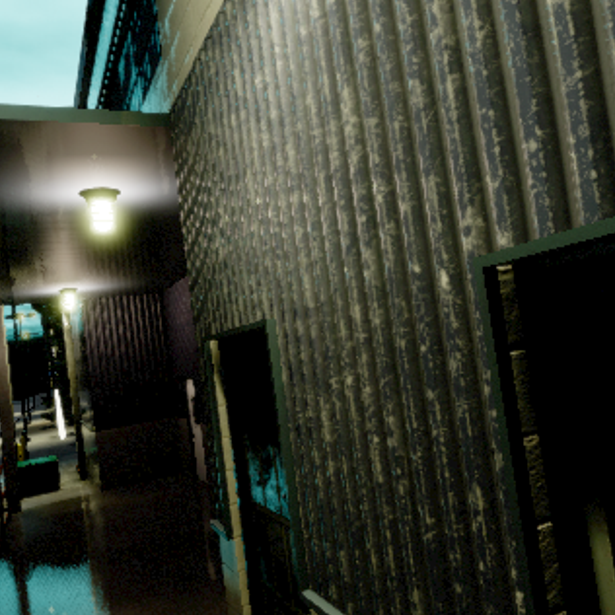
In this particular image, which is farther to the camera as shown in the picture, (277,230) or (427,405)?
(277,230)

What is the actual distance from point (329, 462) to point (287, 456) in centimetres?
52

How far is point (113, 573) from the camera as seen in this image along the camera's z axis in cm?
976

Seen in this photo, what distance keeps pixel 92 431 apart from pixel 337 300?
15474mm

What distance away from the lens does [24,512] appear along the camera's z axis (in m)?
15.8

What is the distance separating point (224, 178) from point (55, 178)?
321 centimetres

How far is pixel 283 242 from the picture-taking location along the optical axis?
3.33 m

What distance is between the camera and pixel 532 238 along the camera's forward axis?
1.60m

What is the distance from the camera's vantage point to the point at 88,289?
1528cm

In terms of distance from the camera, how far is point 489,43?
1675mm

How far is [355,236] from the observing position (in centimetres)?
256

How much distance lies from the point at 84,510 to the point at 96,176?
10219 millimetres

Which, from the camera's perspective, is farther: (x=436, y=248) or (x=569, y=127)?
(x=436, y=248)

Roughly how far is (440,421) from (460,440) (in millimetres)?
117

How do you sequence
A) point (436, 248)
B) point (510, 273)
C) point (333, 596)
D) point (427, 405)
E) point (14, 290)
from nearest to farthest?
point (510, 273) → point (436, 248) → point (427, 405) → point (333, 596) → point (14, 290)

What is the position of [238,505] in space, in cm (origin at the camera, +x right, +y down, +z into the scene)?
(-48, 149, 491)

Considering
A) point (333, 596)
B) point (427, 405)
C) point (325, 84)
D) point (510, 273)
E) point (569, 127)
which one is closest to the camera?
point (569, 127)

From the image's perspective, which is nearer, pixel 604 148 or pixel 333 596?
pixel 604 148

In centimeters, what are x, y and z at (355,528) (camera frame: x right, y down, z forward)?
(24, 99, 284)

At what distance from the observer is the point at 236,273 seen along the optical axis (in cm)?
417

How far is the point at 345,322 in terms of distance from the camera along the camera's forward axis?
2.72 metres

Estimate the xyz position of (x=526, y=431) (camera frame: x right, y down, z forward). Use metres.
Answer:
(0.64, 0.35, 1.72)

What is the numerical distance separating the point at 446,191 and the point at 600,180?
62cm
